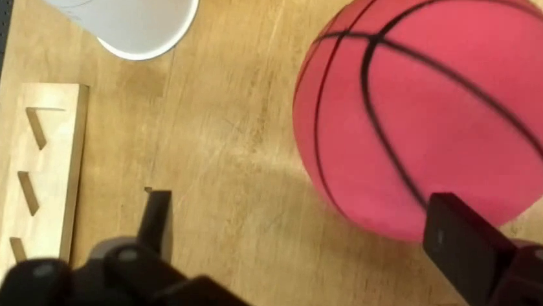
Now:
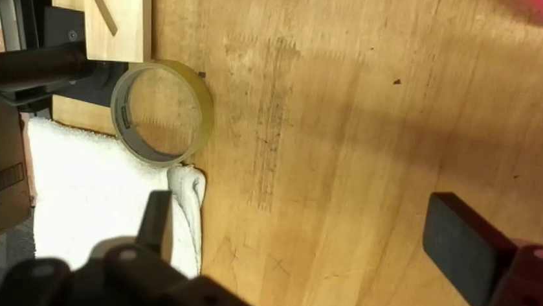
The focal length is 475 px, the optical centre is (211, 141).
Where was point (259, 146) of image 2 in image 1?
out of view
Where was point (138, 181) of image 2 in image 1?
out of view
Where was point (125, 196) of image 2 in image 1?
out of view
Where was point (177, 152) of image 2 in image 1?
out of view
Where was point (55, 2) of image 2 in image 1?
out of view
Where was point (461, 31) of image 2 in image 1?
out of view
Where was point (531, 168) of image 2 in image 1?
out of view
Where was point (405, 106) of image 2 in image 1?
out of view
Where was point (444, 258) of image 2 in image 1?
on the gripper
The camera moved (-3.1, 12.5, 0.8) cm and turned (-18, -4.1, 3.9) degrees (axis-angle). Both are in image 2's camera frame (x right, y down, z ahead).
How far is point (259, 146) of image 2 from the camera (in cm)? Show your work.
Same point in image 1: out of view, so can't triangulate
Estimated depth ≈ 36.8 cm
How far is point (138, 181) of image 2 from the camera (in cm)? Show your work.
Same point in image 1: out of view, so can't triangulate
Estimated depth ≈ 39.3 cm
